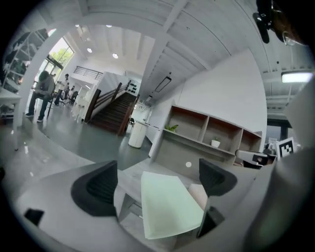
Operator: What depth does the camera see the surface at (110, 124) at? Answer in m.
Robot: It's roughly 2.662 meters from the lens.
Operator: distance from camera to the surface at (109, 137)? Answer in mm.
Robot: The depth is 1989 millimeters.
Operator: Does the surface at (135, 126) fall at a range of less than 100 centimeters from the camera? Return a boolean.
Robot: false
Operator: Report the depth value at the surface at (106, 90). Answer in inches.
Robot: About 105.4 inches from the camera.
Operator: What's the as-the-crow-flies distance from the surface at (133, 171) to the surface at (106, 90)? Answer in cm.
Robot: It's about 362.7 centimeters.
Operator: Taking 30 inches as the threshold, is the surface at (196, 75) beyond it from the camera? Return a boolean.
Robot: true
